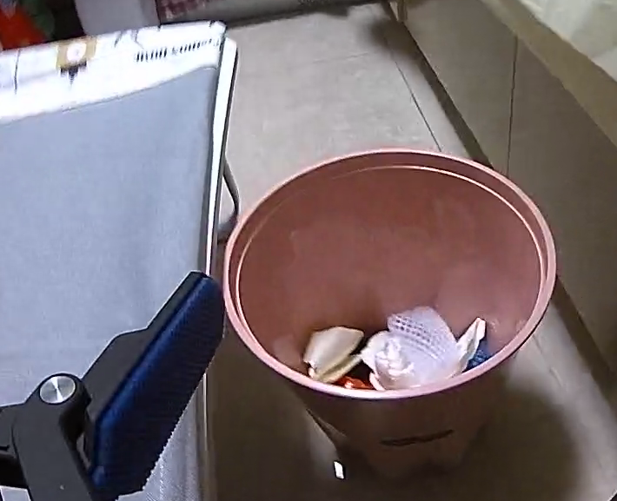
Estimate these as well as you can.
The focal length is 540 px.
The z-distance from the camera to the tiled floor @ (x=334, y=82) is 115.1 cm.
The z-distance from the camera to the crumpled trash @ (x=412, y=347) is 53.9 cm.
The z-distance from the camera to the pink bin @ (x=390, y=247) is 53.7 cm.
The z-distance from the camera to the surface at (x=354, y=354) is 56.4 cm.
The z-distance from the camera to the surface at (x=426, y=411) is 34.3 cm.
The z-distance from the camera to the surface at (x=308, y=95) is 112.6 cm.
